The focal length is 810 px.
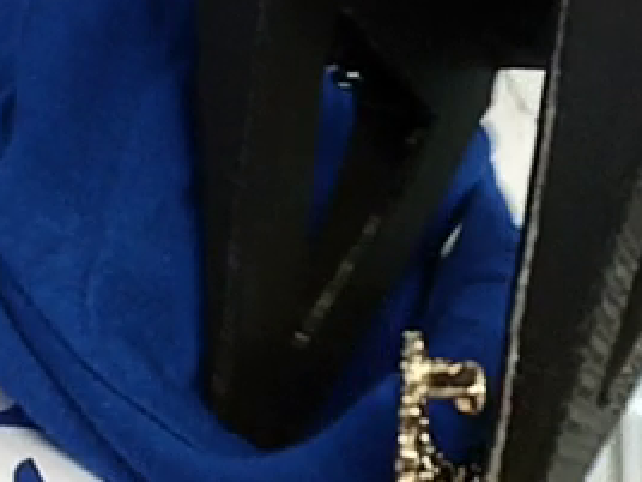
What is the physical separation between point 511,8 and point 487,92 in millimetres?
21

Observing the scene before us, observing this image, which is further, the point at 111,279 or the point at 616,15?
the point at 111,279

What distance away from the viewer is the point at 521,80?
25.8cm

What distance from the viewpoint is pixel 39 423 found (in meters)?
0.10

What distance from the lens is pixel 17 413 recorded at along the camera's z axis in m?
0.11

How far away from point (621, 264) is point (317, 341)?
0.05 metres

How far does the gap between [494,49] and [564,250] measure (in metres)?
0.07

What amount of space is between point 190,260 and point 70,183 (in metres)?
0.02

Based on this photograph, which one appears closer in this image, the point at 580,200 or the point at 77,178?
the point at 580,200

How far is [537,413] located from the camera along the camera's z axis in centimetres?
7.5

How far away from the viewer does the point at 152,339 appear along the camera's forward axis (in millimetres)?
103

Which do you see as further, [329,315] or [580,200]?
[329,315]

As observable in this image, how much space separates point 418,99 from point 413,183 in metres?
0.01

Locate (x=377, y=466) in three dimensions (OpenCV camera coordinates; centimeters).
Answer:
(0.6, 2.7, 9.5)

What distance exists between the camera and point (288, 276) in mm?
105

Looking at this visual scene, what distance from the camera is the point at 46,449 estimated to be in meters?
0.11

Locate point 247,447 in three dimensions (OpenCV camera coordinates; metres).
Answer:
(-0.010, 0.026, 0.102)

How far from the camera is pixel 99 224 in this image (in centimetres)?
10.7

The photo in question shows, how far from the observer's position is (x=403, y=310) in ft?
0.44

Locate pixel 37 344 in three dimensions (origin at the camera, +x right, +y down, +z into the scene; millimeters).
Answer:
(-38, 14, 104)
